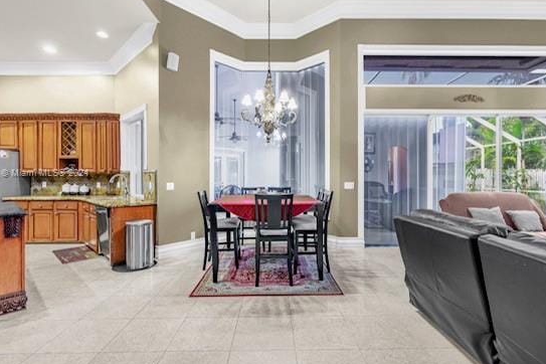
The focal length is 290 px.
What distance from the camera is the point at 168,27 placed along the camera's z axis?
174 inches

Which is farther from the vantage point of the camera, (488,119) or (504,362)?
(488,119)

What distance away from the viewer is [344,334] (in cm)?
234

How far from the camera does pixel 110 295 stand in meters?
3.10

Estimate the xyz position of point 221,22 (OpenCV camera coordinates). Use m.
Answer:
(-0.93, -2.90, 5.09)

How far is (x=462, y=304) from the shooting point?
2.04 m

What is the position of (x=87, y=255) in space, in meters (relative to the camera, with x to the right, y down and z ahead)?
(-2.91, 1.15, 4.50)

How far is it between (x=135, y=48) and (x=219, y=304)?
4.46m

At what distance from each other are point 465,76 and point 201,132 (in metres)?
4.75

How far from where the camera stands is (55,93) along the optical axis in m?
5.73

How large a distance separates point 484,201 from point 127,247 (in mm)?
5078

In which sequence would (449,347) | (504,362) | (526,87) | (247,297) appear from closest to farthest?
(504,362) → (449,347) → (247,297) → (526,87)

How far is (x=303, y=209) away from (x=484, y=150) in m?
3.92

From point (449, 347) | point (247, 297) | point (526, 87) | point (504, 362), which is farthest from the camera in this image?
point (526, 87)

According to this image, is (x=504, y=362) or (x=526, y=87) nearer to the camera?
(x=504, y=362)

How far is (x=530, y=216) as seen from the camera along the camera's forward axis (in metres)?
3.97

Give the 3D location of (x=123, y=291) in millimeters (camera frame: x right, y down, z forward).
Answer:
(-1675, 1214, 3215)

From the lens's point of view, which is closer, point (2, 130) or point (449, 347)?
point (449, 347)

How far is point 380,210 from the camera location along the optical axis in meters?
5.24

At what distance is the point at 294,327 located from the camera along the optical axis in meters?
2.45

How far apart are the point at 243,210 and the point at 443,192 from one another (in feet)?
12.7

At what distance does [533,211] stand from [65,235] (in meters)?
7.57

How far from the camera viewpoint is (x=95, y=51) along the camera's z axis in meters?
5.20
